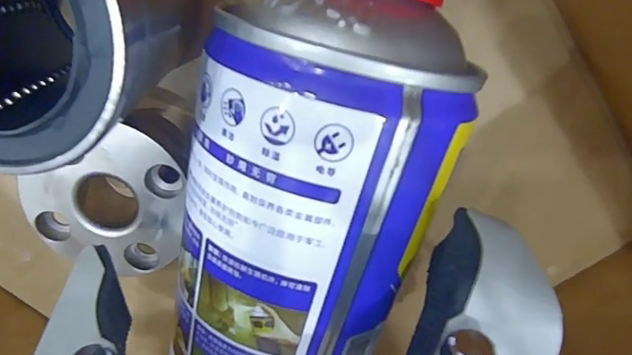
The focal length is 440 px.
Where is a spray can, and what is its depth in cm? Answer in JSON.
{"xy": [335, 96], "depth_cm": 7.0}
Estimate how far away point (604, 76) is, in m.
0.124
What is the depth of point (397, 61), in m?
0.071
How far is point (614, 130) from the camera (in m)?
0.139
